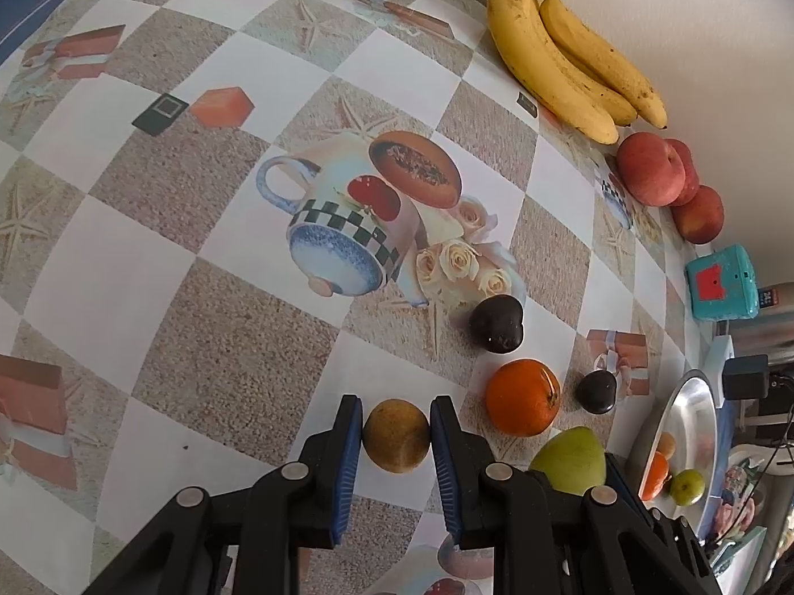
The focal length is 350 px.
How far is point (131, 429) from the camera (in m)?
0.100
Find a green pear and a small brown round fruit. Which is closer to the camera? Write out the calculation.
Green pear: pixel (570, 460), depth ≈ 13.7 cm
Small brown round fruit: pixel (396, 429), depth ≈ 11.5 cm
Compare the depths: 11.5 < 13.7
Answer: small brown round fruit
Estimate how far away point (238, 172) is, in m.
0.132
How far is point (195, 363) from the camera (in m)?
0.116
